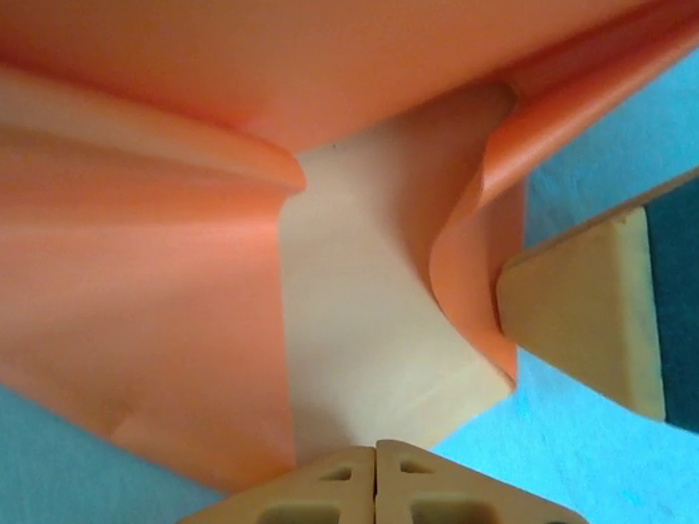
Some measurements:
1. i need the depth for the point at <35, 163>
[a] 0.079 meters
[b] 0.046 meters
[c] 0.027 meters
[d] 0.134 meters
a
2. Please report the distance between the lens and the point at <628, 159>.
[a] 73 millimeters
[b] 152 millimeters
b
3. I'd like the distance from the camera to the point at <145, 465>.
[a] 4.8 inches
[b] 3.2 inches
b
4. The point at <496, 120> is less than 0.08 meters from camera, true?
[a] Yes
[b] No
b
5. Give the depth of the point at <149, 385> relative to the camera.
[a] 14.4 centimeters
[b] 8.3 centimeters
b
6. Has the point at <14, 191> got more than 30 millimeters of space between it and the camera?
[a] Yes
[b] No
a
